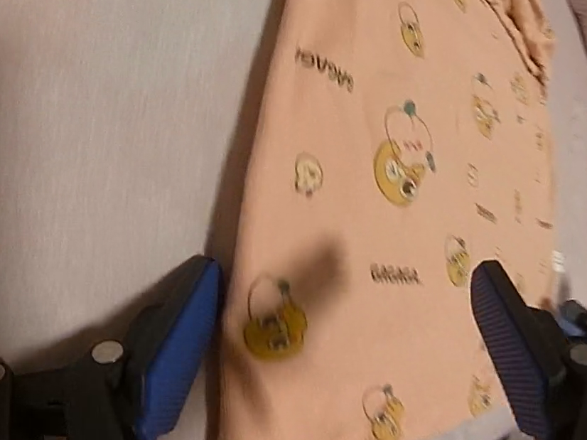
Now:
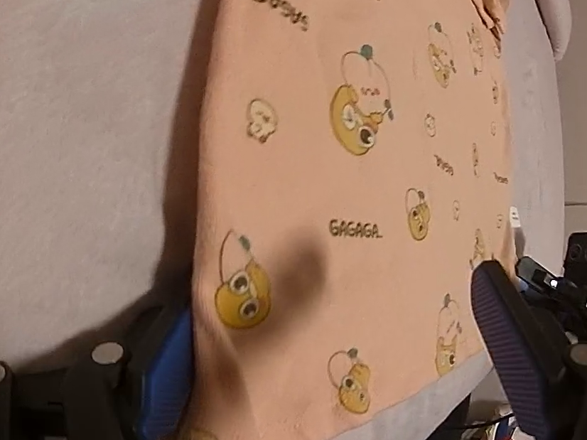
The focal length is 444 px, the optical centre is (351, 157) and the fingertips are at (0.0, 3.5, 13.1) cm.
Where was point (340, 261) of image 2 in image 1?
[378, 304]
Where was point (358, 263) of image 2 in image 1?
[397, 306]
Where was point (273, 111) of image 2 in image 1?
[319, 167]
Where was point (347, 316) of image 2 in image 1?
[384, 355]
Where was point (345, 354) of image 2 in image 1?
[380, 390]
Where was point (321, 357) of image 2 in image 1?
[356, 392]
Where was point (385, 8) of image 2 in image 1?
[428, 65]
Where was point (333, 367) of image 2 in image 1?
[368, 401]
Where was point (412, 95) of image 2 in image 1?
[454, 147]
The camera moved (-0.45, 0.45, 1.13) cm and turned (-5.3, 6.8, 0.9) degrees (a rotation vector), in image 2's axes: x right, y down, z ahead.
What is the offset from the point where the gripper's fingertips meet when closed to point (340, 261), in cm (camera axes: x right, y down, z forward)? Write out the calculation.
In image 1: (378, 304)
Lens distortion: too large to triangulate
Estimated depth ≈ 15.0 cm
Right of the camera = (x − centre x) × depth / focal length = (340 − 351) × 15.0 / 444 = -0.4 cm
Down from the camera = (y − centre y) × depth / focal length = (261 − 157) × 15.0 / 444 = 3.5 cm
From the fingertips = (right, down, depth) − fingertips = (-0.4, 3.5, 15.0) − (0.0, 3.5, 13.1) = (-0.4, 0.0, 1.9) cm
Between the fingers? no
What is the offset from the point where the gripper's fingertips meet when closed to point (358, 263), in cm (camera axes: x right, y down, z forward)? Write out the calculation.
In image 1: (397, 306)
Lens distortion: too large to triangulate
Estimated depth ≈ 16.0 cm
Right of the camera = (x − centre x) × depth / focal length = (358 − 351) × 16.0 / 444 = 0.3 cm
Down from the camera = (y − centre y) × depth / focal length = (263 − 157) × 16.0 / 444 = 3.8 cm
From the fingertips = (right, down, depth) − fingertips = (0.3, 3.8, 16.0) − (0.0, 3.5, 13.1) = (0.3, 0.3, 2.9) cm
Between the fingers? no
